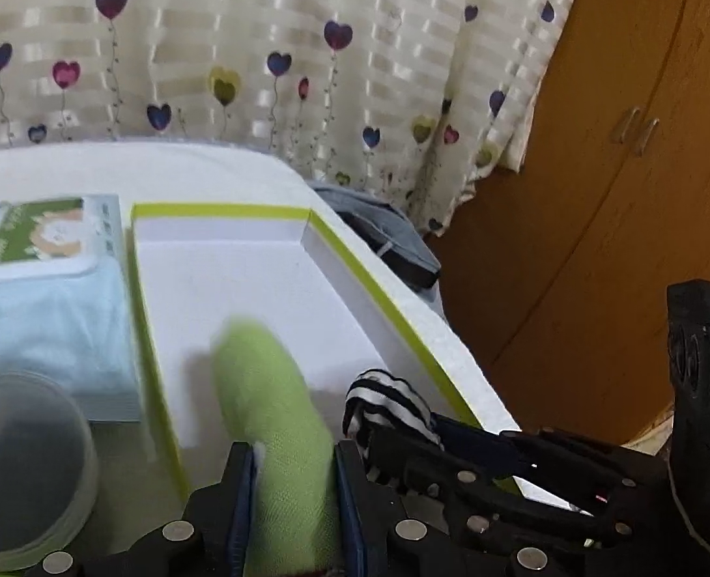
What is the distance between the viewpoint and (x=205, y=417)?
18.0 cm

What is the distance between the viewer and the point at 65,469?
9.1 centimetres

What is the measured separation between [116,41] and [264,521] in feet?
2.30

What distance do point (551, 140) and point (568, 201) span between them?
15.4cm

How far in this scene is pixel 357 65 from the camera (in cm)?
73.7

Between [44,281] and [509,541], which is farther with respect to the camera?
[44,281]

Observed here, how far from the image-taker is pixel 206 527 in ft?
0.22

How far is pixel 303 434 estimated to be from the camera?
0.329 feet

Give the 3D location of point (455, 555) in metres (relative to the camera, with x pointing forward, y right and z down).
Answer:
(0.064, 0.022, 0.050)

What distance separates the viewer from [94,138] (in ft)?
1.81

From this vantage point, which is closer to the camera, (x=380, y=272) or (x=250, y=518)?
(x=250, y=518)

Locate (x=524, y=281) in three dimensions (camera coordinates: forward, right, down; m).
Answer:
(0.933, 0.420, -0.030)

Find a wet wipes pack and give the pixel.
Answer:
[49,298]

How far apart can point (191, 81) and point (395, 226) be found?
46.0 cm

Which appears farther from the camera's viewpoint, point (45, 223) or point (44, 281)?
point (45, 223)

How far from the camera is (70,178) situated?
31.7 centimetres

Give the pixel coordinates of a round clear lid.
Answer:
[7, 467]

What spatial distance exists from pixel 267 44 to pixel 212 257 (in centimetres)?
50.8

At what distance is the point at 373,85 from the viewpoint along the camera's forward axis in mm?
768
